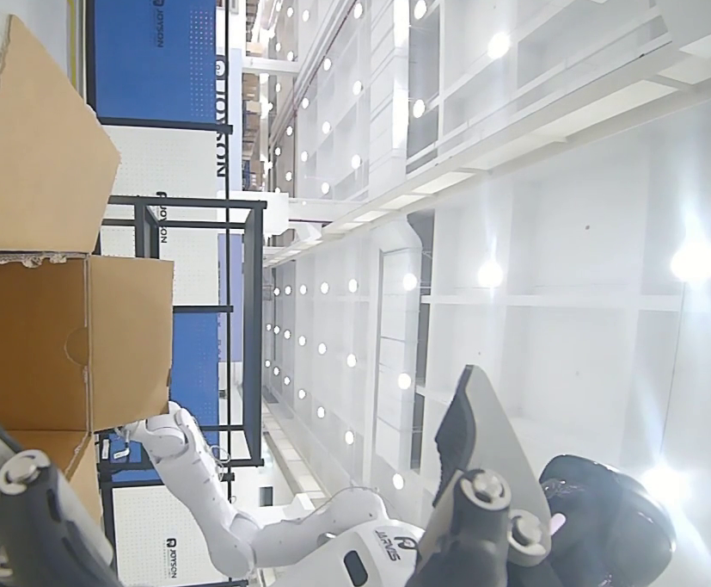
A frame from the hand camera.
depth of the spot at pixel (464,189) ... 5.89 m
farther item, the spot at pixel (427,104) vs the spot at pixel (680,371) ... The spot at pixel (427,104)
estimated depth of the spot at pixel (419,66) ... 5.98 m
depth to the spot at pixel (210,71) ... 3.07 m
